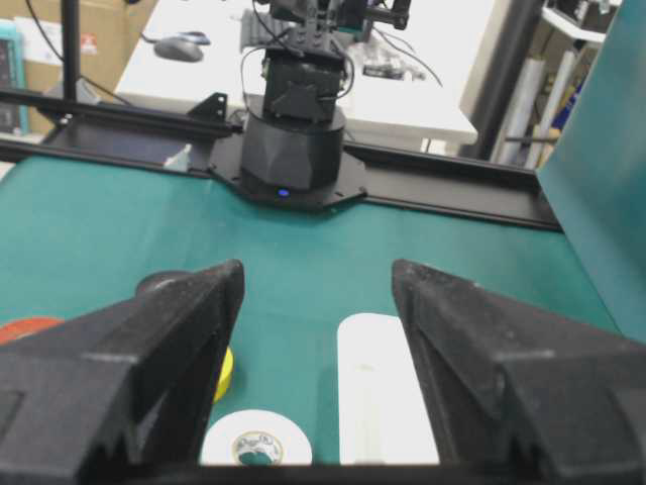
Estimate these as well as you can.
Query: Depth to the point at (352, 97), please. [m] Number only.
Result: 1.355
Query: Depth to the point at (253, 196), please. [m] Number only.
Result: 0.772
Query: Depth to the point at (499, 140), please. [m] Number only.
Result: 2.972
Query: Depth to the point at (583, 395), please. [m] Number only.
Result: 0.079
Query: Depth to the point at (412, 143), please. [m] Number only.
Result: 1.303
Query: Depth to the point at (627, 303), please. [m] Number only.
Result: 0.696
